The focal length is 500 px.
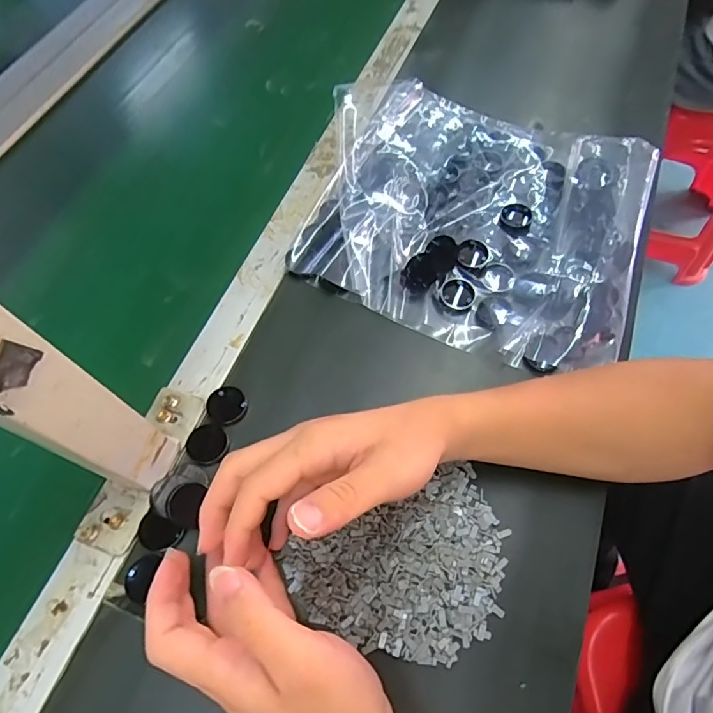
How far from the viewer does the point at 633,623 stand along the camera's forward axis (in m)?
0.509

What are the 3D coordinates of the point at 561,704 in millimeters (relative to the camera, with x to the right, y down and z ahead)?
(131, 222, 296)

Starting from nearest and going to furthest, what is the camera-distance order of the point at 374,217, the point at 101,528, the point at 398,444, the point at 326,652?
the point at 326,652
the point at 398,444
the point at 101,528
the point at 374,217

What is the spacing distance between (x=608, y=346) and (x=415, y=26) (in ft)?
1.538

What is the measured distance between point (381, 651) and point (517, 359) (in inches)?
9.35

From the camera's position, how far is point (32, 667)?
0.320m

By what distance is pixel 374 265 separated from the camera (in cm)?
44.4

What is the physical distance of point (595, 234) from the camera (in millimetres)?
425

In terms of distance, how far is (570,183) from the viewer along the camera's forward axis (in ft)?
1.524

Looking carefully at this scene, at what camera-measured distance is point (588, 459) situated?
12.69 inches

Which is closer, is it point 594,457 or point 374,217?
point 594,457

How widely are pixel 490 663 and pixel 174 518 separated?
22.8 centimetres

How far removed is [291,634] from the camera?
0.231m

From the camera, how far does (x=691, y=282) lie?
3.897 feet

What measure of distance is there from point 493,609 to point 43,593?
0.976ft

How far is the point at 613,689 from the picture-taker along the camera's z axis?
488 millimetres

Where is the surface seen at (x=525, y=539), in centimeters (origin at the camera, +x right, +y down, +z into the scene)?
(12.1, 13.1, 33.8)

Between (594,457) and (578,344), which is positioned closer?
(594,457)

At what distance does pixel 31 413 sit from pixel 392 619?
237 millimetres

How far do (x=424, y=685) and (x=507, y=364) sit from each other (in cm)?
23.9

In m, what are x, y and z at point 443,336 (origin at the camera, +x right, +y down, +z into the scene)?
(0.075, -0.016, 0.418)

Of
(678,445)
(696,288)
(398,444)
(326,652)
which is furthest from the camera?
(696,288)

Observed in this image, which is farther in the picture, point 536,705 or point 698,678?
point 698,678
